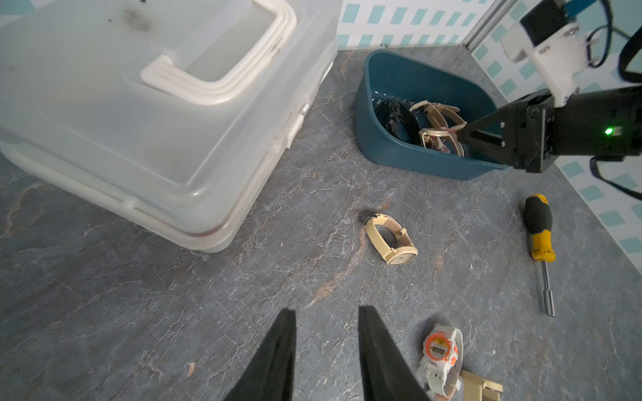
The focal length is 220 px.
Comparing the watch at (400, 255) with the yellow-and-black screwdriver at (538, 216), the fingertips are nearer to the watch.
